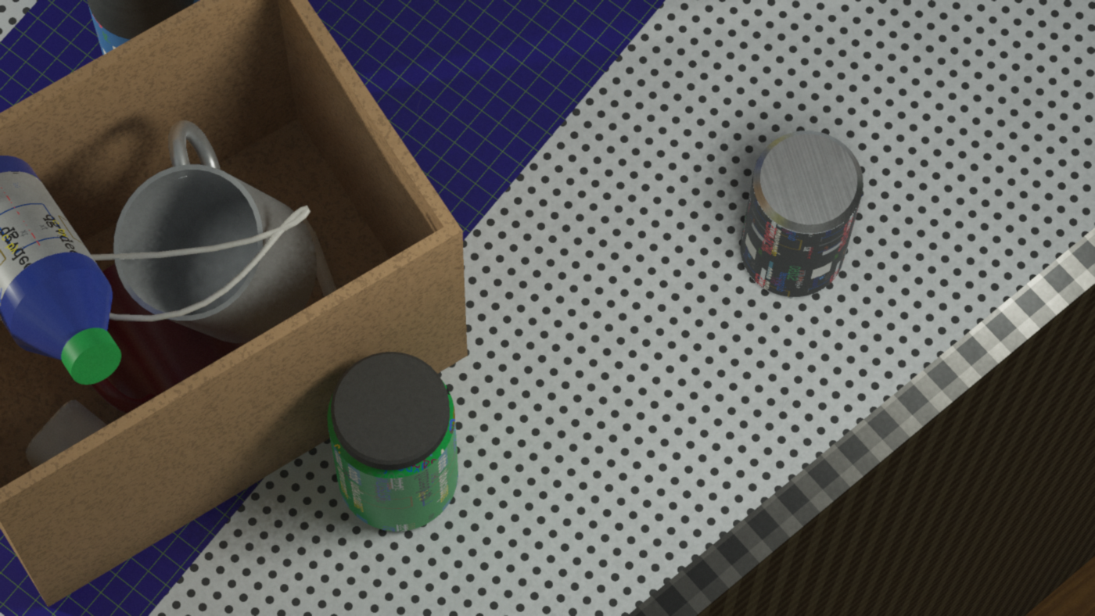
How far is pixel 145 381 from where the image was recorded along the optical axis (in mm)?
1923

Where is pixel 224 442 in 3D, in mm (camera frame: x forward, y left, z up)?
(1879, 188, -78)

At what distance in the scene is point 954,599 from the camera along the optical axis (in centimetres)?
214.6

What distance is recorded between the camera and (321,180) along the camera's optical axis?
80.49 inches

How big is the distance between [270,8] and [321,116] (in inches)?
3.93

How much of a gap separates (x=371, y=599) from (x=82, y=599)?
0.17m

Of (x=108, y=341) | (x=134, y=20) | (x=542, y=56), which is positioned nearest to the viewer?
(x=108, y=341)

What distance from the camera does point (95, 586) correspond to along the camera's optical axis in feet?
6.42

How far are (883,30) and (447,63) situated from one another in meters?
0.28

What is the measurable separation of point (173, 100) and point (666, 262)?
0.33 m

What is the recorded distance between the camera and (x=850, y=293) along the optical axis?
202.6 cm

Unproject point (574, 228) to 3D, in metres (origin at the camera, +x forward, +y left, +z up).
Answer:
(2.039, -0.017, 0.050)

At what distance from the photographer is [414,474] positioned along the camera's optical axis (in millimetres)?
1859

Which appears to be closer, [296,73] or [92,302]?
[92,302]

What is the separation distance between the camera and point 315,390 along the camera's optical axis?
1894 millimetres

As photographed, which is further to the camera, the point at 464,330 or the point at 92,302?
the point at 464,330

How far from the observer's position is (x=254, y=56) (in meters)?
1.94

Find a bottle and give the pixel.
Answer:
(51,280)
